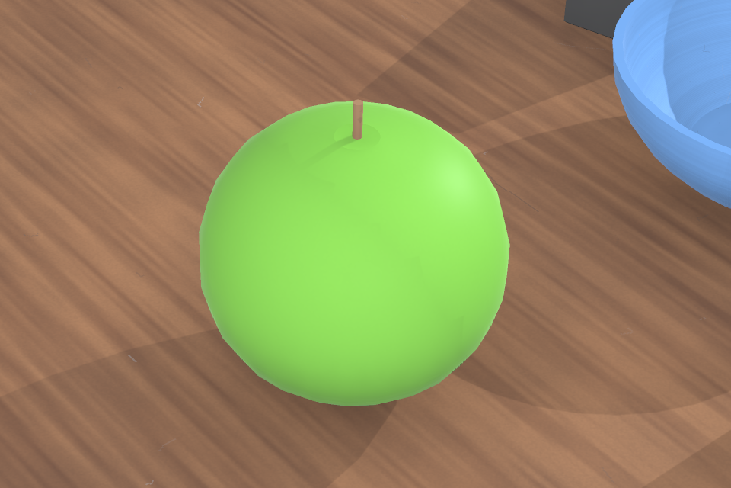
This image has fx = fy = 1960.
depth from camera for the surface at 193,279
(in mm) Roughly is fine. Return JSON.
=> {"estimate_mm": 559}
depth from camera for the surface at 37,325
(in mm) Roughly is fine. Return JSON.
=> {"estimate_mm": 541}
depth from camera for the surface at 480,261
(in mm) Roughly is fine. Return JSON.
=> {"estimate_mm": 485}
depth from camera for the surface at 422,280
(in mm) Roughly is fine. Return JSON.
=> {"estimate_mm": 475}
